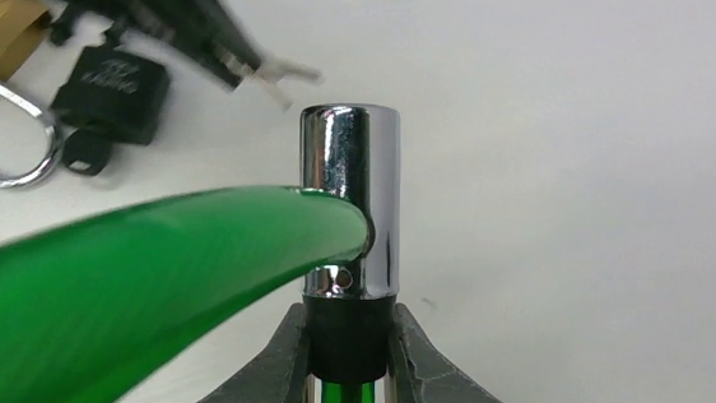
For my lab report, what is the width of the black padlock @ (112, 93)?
0.054 m
